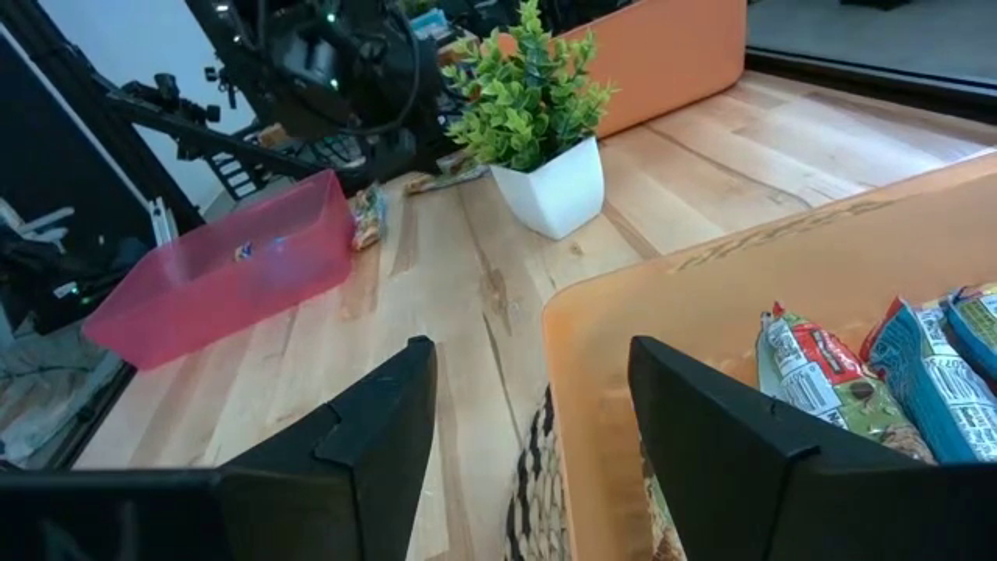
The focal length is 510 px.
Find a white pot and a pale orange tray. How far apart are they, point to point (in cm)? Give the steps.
White pot: pixel (555, 195), depth ≈ 38.6 cm
Pale orange tray: pixel (888, 243), depth ≈ 21.5 cm
Gap across the image ≈ 13.2 cm
Depth gap = 38.6 - 21.5 = 17.1 cm
Total distance = √(gap across the image² + depth gap²) = √(13.2² + 17.1²) = 21.6 cm
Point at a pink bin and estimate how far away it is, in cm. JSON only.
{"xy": [265, 257], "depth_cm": 47.1}
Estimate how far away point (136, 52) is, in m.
2.185
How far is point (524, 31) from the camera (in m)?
0.354
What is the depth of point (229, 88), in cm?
223.0
